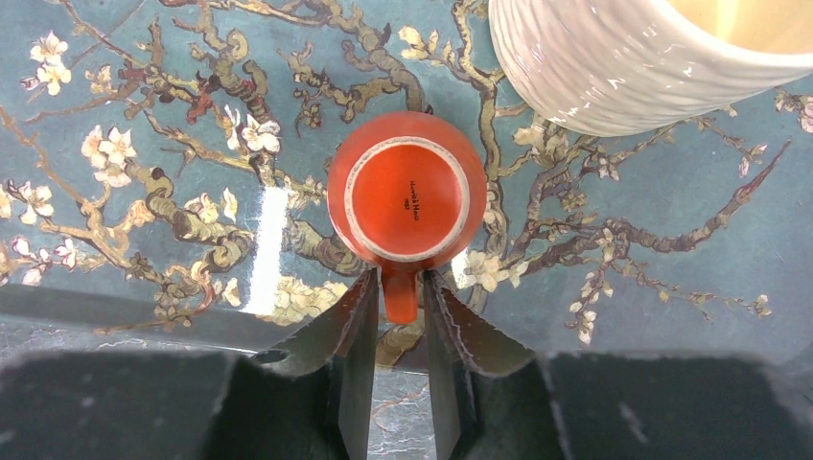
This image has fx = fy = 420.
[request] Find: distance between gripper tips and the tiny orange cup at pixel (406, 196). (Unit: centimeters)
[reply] 4 cm
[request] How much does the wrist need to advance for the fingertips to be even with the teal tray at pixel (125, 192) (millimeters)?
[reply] 46 mm
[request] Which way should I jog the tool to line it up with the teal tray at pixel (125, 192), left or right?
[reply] left
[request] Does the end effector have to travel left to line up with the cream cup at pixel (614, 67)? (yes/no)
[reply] no
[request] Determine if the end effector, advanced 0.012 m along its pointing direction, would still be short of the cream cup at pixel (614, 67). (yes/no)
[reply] yes
